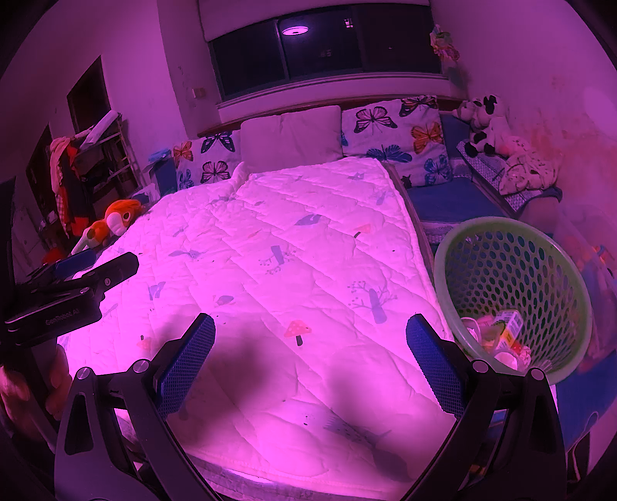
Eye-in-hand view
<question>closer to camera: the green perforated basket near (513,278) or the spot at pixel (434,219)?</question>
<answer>green perforated basket near (513,278)</answer>
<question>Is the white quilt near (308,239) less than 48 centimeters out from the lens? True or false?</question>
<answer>true</answer>
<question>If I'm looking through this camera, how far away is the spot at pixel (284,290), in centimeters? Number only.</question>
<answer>28.5</answer>
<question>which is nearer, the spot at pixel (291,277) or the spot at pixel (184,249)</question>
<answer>spot at pixel (291,277)</answer>
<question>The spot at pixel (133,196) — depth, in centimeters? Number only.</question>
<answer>152.8</answer>
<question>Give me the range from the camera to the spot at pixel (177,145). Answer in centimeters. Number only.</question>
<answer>126.7</answer>
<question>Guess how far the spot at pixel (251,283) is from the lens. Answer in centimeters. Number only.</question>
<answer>30.5</answer>
